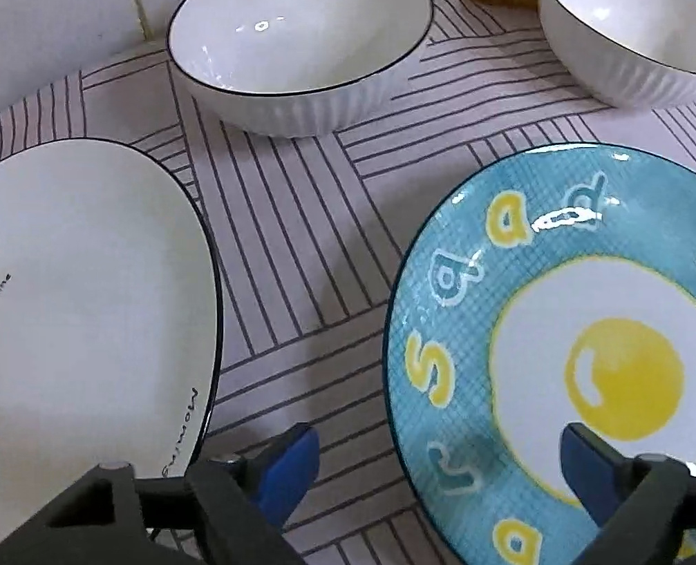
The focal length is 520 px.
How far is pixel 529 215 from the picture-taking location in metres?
0.21

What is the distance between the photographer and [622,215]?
21.2 centimetres

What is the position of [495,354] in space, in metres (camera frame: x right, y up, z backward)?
(0.059, -0.029, -0.201)

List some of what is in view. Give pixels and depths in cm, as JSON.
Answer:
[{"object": "striped mat", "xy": [306, 217], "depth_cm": 24.5}, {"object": "blue egg plate", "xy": [610, 356], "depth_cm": 19.9}]

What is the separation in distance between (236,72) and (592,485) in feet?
0.79

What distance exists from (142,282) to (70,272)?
43 millimetres

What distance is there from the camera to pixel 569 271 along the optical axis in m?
0.21

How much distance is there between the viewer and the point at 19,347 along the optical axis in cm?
20.6

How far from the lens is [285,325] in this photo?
0.22 meters

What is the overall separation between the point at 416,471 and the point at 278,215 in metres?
0.14

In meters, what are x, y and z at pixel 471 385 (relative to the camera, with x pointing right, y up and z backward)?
(0.047, -0.040, -0.194)

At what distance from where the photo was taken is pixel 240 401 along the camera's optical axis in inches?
8.23

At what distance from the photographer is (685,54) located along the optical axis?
250 millimetres

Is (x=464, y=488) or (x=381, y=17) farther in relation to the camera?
(x=381, y=17)

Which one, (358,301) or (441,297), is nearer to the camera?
(441,297)

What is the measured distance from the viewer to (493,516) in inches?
6.67

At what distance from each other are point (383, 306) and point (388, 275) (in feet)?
0.05
